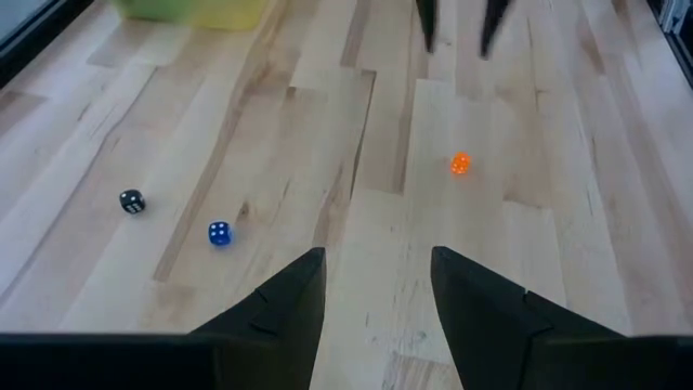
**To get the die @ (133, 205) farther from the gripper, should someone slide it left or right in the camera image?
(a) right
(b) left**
b

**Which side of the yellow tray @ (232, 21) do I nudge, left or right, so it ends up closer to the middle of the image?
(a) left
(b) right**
a

